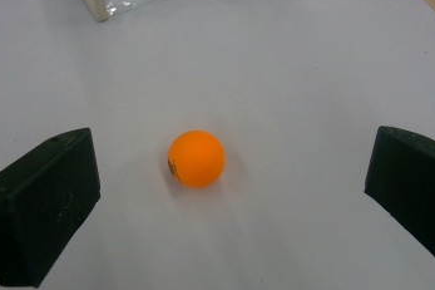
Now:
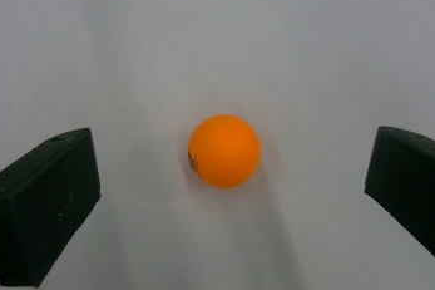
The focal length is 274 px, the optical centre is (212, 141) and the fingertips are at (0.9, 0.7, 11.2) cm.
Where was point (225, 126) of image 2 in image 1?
[196, 137]
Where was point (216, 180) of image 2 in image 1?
[192, 178]
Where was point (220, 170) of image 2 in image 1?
[194, 169]
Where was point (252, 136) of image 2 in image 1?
[217, 142]
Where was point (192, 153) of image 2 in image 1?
[171, 159]
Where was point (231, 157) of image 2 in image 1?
[202, 158]
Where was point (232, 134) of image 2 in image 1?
[201, 141]
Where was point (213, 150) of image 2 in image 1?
[188, 155]
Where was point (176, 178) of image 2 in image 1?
[158, 186]
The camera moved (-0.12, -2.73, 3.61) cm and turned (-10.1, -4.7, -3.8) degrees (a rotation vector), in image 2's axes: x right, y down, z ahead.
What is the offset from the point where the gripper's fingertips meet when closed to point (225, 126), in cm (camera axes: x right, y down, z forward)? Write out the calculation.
Match in image 1: (196, 137)
Lens distortion: small
With the camera's turn undone = (196, 137) rotated by (10.1, 4.7, 3.8) degrees = (220, 88)
Shift in y = 88 − 126 = -38 px
Pixels from centre = 88 − 141 = -53 px
Depth = (focal length × move down − pixels from centre × move ahead) / shift = (274 × (-2.73) − (-53) × 3.61) / (-38) = (-748.02 − (-191.33)) / (-38) = -556.69 / (-38) = 14.6 cm
Right of the camera = (x − centre x) × depth / focal length = (225 − 212) × 14.6 / 274 = 0.7 cm
Down from the camera = (y − centre y) × depth / focal length = (126 − 141) × 14.6 / 274 = -0.8 cm
Offset = (right, down, depth) − fingertips = (0.7, -0.8, 14.6) − (0.9, 0.7, 11.2) = (-0.2, -1.5, 3.4) cm
Between the fingers? no
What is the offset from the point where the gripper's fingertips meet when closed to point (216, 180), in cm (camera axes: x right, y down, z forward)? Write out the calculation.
Match in image 1: (192, 178)
Lens distortion: small
With the camera's turn undone = (192, 178) rotated by (10.1, 4.7, 3.8) degrees = (214, 129)
Shift in y = 129 − 180 = -51 px
Pixels from centre = 129 − 141 = -12 px
Depth = (focal length × move down − pixels from centre × move ahead) / shift = (274 × (-2.73) − (-12) × 3.61) / (-51) = (-748.02 − (-43.32)) / (-51) = -704.7 / (-51) = 13.8 cm
Right of the camera = (x − centre x) × depth / focal length = (216 − 212) × 13.8 / 274 = 0.2 cm
Down from the camera = (y − centre y) × depth / focal length = (180 − 141) × 13.8 / 274 = 2.0 cm
Offset = (right, down, depth) − fingertips = (0.2, 2.0, 13.8) − (0.9, 0.7, 11.2) = (-0.7, 1.3, 2.6) cm
Between the fingers? no
